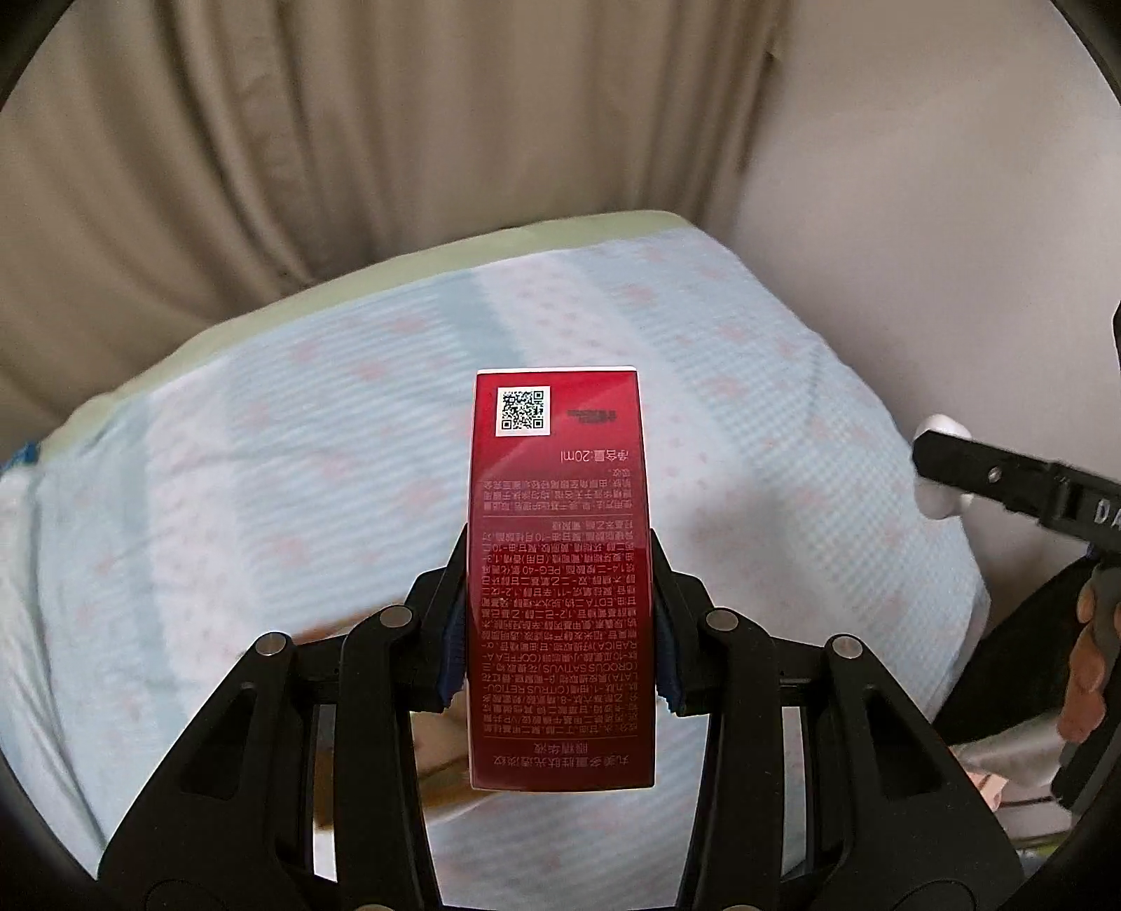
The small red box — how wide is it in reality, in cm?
3.9 cm
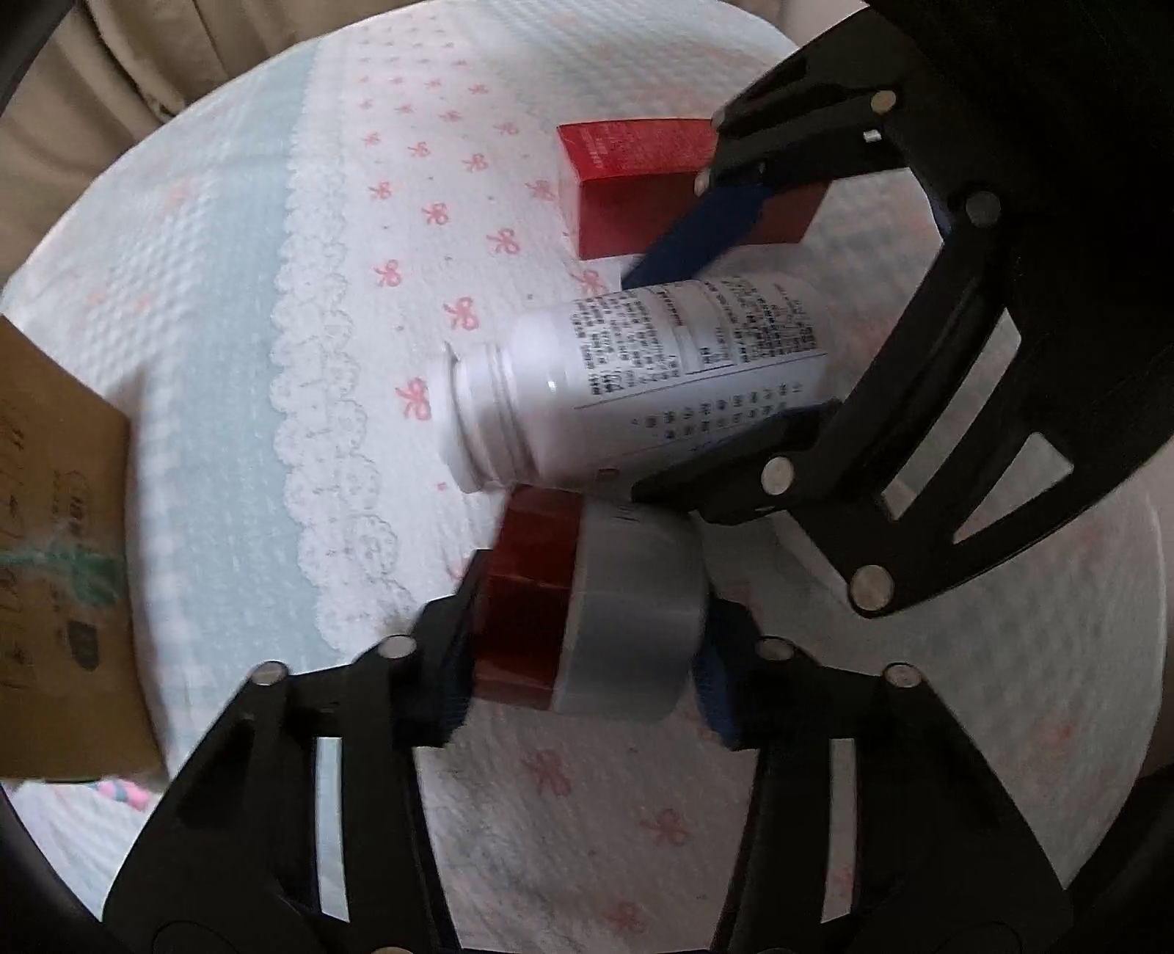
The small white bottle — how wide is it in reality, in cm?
4.3 cm
